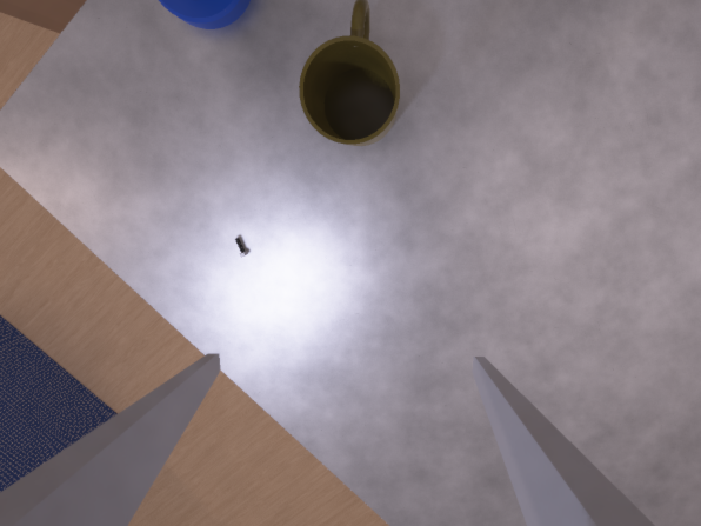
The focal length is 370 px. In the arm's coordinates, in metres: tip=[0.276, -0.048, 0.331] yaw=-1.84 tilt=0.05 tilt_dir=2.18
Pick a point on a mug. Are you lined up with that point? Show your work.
Mug: pixel (351, 85)
Where the gripper would land: (374, 224)
Error right in the image ~ -0.023 m
Error up in the image ~ 0.132 m
Image right, in the arm's axes = (cos(yaw), sin(yaw)) = (cos(-1.84), sin(-1.84)) = (-0.266, -0.964)
Image up, in the arm's axes = (-sin(yaw), cos(yaw)) = (0.964, -0.266)
Move = error right * image right + error up * image up = -0.023 * (-0.266, -0.964) + 0.132 * (0.964, -0.266) = (0.133, -0.013) m
Target = tip + move = (0.276, -0.048) + (0.133, -0.013) = (0.409, -0.061) m
Distance to move = sqrt(0.133**2 + (-0.013)**2) = 0.134 m
Lined up (within 0.02 m)? 0.134 >= 0.02, so no
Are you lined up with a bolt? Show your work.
Bolt: pixel (240, 247)
Where the gripper would land: (374, 224)
Error right in the image ~ -0.139 m
Error up in the image ~ -0.026 m
Image right, in the arm's axes = (cos(yaw), sin(yaw)) = (cos(-1.84), sin(-1.84)) = (-0.266, -0.964)
Image up, in the arm's axes = (-sin(yaw), cos(yaw)) = (0.964, -0.266)
Move = error right * image right + error up * image up = -0.139 * (-0.266, -0.964) + (-0.026) * (0.964, -0.266) = (0.012, 0.141) m
Target = tip + move = (0.276, -0.048) + (0.012, 0.141) = (0.288, 0.093) m
Distance to move = sqrt(0.012**2 + 0.141**2) = 0.142 m
Lined up (within 0.02 m)? 0.142 >= 0.02, so no
